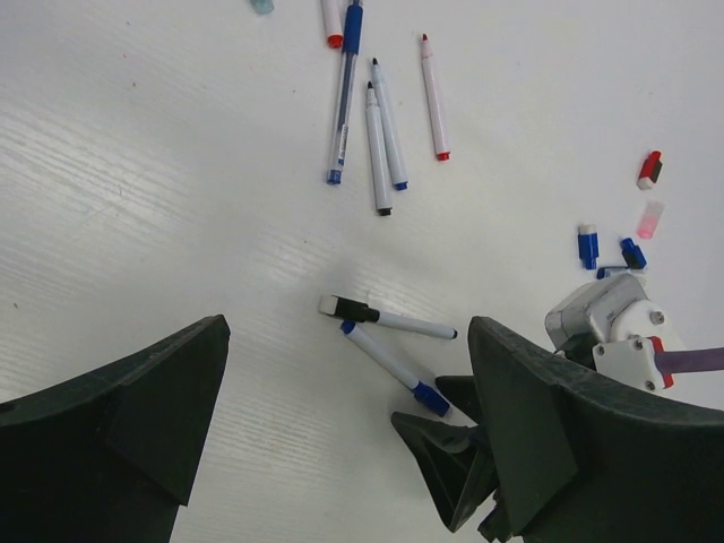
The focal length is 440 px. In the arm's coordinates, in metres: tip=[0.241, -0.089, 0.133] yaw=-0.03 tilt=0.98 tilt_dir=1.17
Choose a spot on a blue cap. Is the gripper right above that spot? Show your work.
Blue cap: at (428, 396)
Where the gripper would land: (252, 305)
Gap right in the picture ≈ 0.122 m
Gap up in the picture ≈ -0.069 m
Picture right, in the arm's axes = (cos(yaw), sin(yaw)) = (cos(-0.03), sin(-0.03)) = (1.000, -0.030)
Picture up, in the arm's axes = (-sin(yaw), cos(yaw)) = (0.030, 1.000)
Move = gap right × picture right + gap up × picture up = 0.122 × (1.000, -0.030) + (-0.069) × (0.030, 1.000) = (0.120, -0.073) m
New position = tip + move = (0.241, -0.089) + (0.120, -0.073) = (0.361, -0.162) m
Length of the move = √(0.120² + (-0.073)²) = 0.140 m
Lined up (within 0.02 m)? 0.140 ≥ 0.02, so no
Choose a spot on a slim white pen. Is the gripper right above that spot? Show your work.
Slim white pen: at (398, 172)
Where the gripper would land: (252, 305)
Gap right in the picture ≈ 0.096 m
Gap up in the picture ≈ 0.086 m
Picture right, in the arm's axes = (cos(yaw), sin(yaw)) = (cos(-0.03), sin(-0.03)) = (1.000, -0.030)
Picture up, in the arm's axes = (-sin(yaw), cos(yaw)) = (0.030, 1.000)
Move = gap right × picture right + gap up × picture up = 0.096 × (1.000, -0.030) + 0.086 × (0.030, 1.000) = (0.099, 0.083) m
New position = tip + move = (0.241, -0.089) + (0.099, 0.083) = (0.340, -0.006) m
Length of the move = √(0.099² + 0.083²) = 0.129 m
Lined up (within 0.02 m)? 0.129 ≥ 0.02, so no
